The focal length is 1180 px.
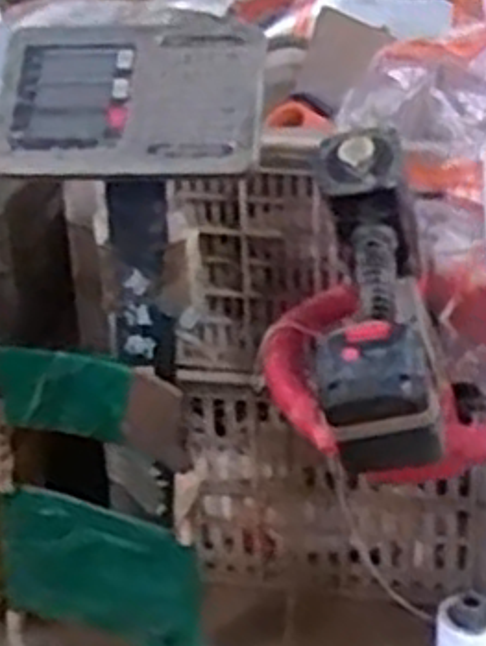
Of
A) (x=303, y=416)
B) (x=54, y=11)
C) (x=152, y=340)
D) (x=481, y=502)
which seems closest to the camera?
(x=303, y=416)

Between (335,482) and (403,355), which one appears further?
(335,482)

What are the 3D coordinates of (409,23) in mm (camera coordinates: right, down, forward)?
(231, -417, 1610)

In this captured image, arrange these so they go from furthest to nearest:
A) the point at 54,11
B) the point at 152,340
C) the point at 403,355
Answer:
the point at 54,11 > the point at 152,340 > the point at 403,355

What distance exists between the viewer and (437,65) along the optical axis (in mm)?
1291

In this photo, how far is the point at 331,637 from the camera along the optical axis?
134.7 cm

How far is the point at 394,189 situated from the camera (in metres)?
0.912

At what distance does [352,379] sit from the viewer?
80.5cm

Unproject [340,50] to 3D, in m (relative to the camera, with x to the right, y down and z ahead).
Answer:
(0.123, -0.341, 1.454)

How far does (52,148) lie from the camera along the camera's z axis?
105.5cm

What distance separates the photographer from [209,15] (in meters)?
1.680

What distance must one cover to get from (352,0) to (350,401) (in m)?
0.961

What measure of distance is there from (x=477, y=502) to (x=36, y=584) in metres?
0.545

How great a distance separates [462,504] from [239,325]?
1.088ft

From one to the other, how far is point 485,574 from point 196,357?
1.418ft

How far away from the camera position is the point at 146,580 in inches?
40.93

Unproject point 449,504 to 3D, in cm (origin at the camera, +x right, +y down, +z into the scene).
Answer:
(23.8, 20.7, 139.4)

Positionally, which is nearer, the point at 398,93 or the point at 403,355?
the point at 403,355

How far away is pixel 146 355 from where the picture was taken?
46.30 inches

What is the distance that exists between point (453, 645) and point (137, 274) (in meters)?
0.480

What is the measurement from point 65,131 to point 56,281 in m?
0.520

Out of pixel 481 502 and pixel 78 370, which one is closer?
pixel 78 370

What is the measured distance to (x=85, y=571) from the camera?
3.499ft
